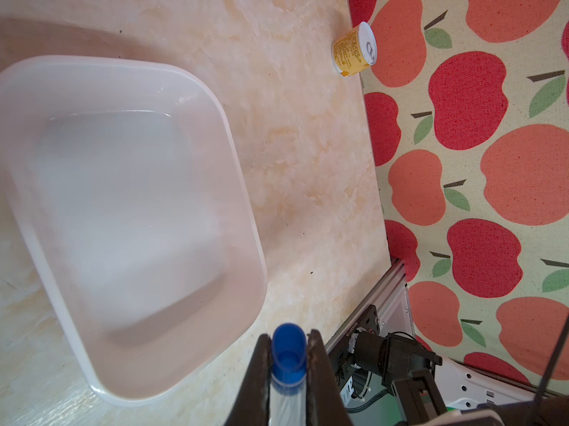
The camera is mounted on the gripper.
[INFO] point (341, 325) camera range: 47.5cm
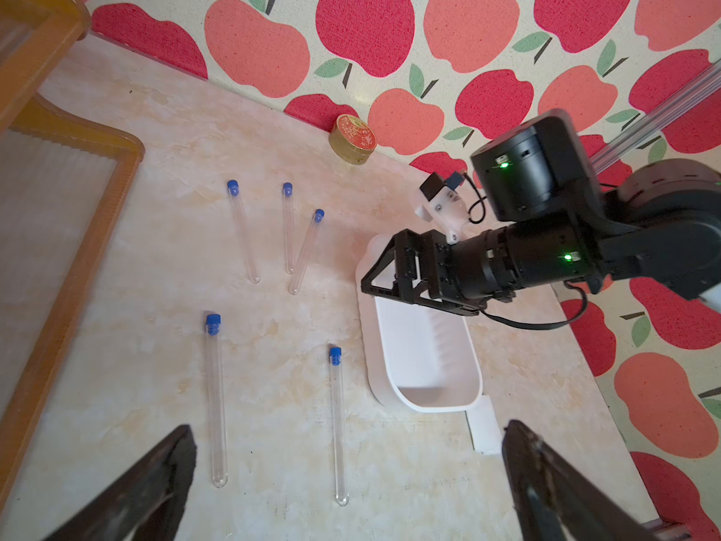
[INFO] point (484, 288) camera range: 25.3cm
